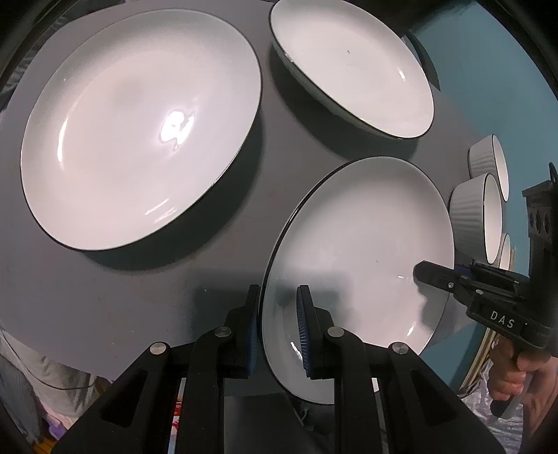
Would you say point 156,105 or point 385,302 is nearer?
point 156,105

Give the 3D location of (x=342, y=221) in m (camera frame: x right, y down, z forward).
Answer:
(0.038, -0.007, 0.117)

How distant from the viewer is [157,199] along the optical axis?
0.342 ft

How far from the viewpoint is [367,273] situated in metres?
0.13

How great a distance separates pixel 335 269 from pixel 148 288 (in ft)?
0.39

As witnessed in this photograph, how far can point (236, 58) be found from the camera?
0.11 m

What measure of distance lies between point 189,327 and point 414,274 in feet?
0.56

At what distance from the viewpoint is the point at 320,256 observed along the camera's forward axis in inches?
4.64

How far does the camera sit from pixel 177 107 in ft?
0.36

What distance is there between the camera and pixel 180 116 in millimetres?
110

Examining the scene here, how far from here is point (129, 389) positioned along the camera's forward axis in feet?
0.14

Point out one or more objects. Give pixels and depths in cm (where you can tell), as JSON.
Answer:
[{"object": "grey table", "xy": [104, 296]}, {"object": "large plate", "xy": [140, 129], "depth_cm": 10.4}]

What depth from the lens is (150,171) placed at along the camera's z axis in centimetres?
10.7

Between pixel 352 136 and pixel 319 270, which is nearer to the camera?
pixel 319 270

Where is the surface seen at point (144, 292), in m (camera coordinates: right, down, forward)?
(-0.086, 0.038, 0.117)

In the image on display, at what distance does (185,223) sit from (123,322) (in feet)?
0.28

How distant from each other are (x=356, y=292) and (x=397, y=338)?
66 millimetres
